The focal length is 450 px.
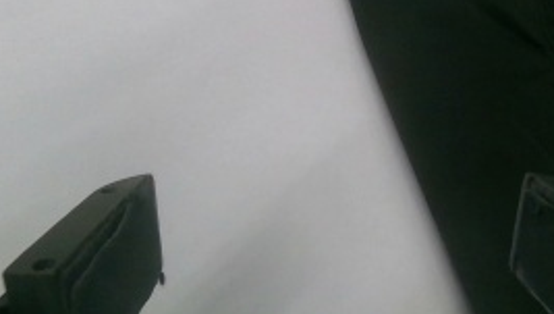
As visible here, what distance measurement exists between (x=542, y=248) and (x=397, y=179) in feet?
0.29

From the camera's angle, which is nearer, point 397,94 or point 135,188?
point 135,188

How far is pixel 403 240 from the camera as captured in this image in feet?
0.53

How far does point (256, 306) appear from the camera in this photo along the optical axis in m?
0.14

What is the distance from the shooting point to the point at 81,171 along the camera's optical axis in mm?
160

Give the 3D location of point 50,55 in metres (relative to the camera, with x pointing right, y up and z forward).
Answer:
(-0.090, 0.040, 0.183)

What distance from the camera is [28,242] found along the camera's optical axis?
146mm

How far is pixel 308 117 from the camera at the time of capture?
182 millimetres

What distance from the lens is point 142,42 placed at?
7.52 inches

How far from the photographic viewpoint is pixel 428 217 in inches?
6.55

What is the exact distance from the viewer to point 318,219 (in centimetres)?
16.1

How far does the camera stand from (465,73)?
0.665ft

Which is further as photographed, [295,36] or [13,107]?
[295,36]

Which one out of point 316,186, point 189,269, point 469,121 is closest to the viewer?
point 189,269

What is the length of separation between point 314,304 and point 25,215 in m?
0.10

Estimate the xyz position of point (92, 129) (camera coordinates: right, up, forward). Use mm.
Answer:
(-68, 10, 168)

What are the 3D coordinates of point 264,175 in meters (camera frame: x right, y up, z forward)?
(-0.004, -0.007, 0.167)

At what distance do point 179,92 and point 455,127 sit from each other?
4.52 inches

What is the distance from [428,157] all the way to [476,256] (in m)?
0.04

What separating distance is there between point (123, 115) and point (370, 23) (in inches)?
4.66

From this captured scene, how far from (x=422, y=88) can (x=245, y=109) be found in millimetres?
78

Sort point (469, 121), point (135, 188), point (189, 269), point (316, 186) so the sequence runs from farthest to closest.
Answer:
point (469, 121) → point (316, 186) → point (189, 269) → point (135, 188)

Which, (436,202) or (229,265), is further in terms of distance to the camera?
(436,202)
